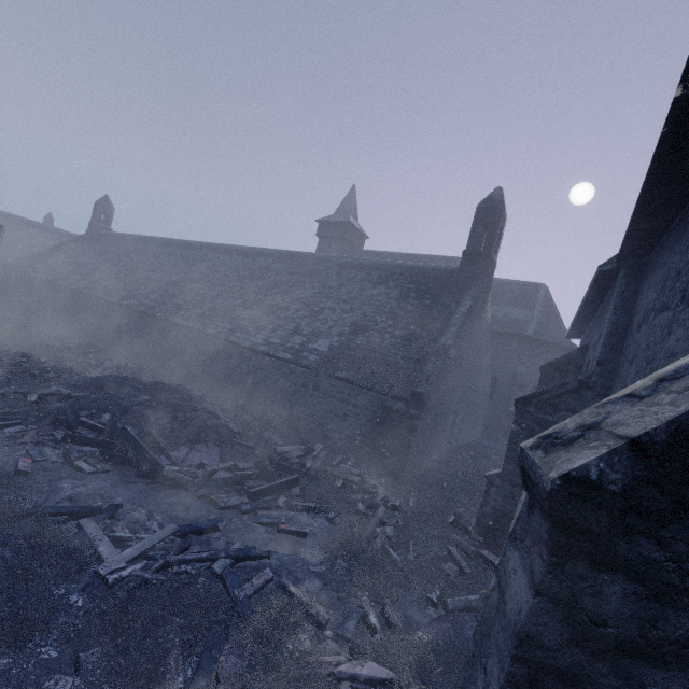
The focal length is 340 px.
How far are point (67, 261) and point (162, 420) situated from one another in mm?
30446

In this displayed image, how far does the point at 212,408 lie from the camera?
13.6 m

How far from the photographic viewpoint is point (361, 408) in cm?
1249

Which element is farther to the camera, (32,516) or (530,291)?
(530,291)

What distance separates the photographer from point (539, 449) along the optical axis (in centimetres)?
203

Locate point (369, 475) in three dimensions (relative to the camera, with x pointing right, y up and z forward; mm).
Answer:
(787, -4070, 10719)

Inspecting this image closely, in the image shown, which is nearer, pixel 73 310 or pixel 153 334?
pixel 153 334

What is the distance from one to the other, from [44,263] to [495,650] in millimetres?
43440

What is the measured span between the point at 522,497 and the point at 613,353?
6.39 m

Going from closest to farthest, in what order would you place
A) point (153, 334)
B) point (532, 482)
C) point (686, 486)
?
point (686, 486) → point (532, 482) → point (153, 334)

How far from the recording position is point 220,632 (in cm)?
446

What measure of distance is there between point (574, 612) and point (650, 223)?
610 cm

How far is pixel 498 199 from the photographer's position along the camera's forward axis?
16.4 m

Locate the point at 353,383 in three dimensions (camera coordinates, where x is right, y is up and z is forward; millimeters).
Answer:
(334, -1433, 12562)

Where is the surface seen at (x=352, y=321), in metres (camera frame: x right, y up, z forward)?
(0.36, 1.05, 15.57)

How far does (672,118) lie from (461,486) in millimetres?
10746

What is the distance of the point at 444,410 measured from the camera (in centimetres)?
1437

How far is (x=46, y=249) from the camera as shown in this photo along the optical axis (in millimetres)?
36156

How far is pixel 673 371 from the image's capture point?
1995 mm

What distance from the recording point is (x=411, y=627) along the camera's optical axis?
525cm

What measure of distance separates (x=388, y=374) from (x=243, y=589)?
26.4ft

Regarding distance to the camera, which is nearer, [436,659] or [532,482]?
[532,482]

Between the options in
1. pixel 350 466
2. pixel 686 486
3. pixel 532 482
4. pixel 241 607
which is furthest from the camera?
pixel 350 466
